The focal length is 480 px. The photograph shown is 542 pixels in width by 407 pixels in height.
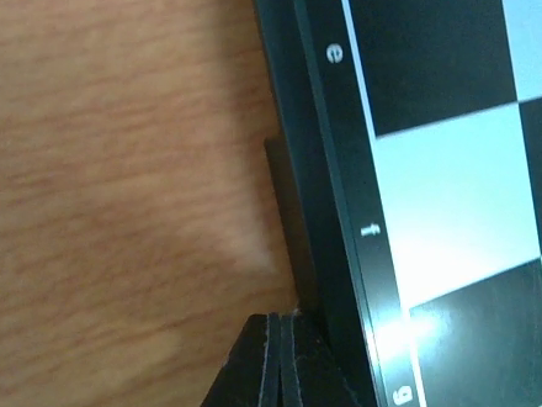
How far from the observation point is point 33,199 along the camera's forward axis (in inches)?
3.33

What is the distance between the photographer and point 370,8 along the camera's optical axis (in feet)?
0.269

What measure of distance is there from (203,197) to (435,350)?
5.3 centimetres

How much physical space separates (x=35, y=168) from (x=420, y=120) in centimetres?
6.9

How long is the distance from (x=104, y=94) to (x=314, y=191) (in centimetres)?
4.2

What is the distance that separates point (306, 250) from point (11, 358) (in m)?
0.055

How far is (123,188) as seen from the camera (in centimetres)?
8.9

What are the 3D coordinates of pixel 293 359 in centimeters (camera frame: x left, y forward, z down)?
(-0.3, 7.5, 2.4)

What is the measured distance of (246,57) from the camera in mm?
92

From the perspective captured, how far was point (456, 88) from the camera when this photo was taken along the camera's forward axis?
8.8 centimetres

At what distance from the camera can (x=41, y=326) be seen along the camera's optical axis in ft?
0.287

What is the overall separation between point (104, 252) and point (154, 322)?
0.017 m

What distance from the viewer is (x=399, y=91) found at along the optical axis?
8.5 cm

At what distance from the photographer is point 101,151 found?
0.087 meters

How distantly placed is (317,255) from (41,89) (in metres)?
0.056

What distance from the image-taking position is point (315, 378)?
0.068m

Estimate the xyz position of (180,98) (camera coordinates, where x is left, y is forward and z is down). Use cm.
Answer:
(1.7, 9.0, -2.0)

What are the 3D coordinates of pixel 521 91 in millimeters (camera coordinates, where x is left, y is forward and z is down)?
(-49, 91, -22)
